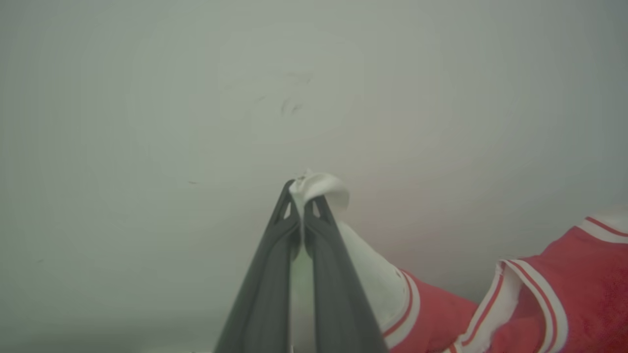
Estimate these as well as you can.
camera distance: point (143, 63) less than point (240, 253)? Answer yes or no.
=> Yes.
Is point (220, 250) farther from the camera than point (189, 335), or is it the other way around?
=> Point (189, 335).
